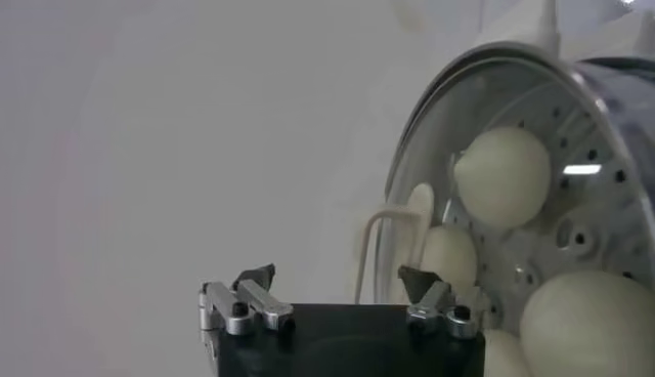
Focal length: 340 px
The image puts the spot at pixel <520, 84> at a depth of 24.4 cm.
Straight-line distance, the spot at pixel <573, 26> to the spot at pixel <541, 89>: 26.1 cm.
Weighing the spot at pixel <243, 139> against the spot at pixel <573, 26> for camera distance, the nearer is the spot at pixel <573, 26>.
